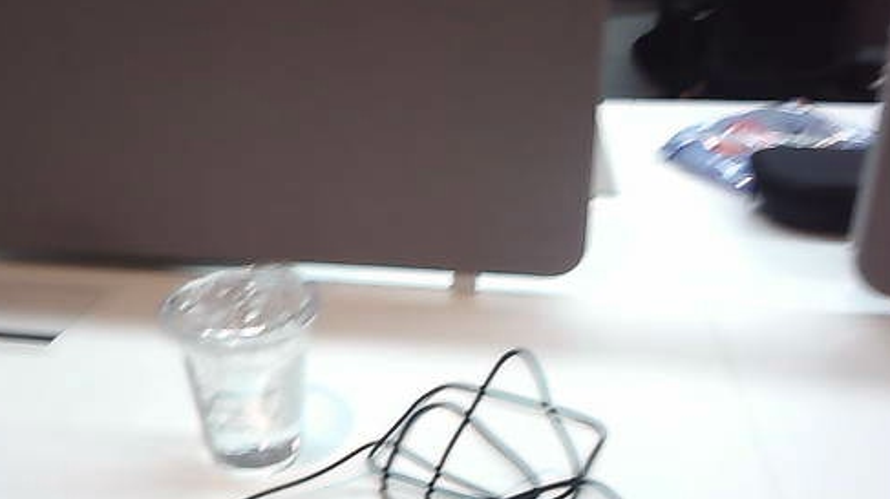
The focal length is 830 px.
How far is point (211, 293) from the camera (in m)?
0.500
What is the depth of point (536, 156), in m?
0.651
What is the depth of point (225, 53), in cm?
65.9
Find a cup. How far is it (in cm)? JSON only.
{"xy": [243, 362], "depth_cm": 46.3}
